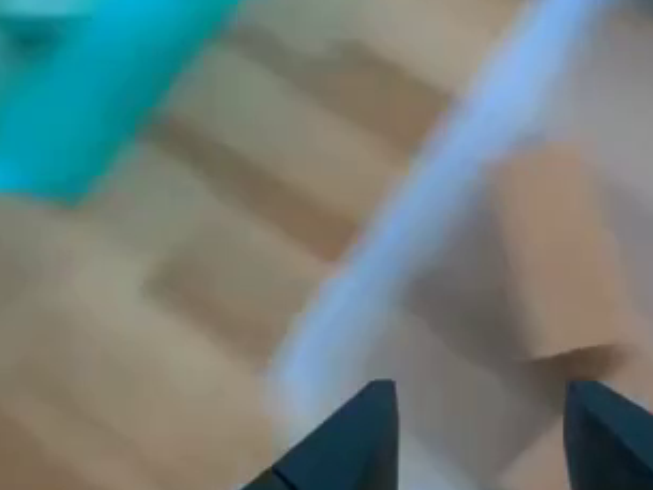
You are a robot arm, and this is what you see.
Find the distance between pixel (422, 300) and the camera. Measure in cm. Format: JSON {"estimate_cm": 23.0}
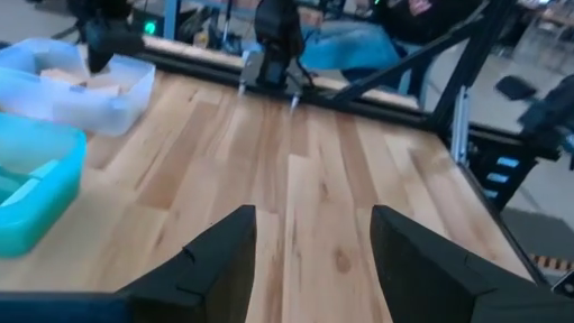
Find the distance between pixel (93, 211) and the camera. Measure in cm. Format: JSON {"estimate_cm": 38.0}
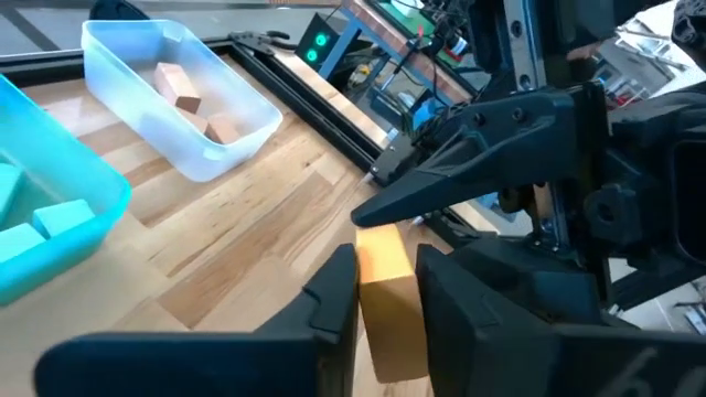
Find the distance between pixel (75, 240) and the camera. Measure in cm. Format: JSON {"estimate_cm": 23.6}
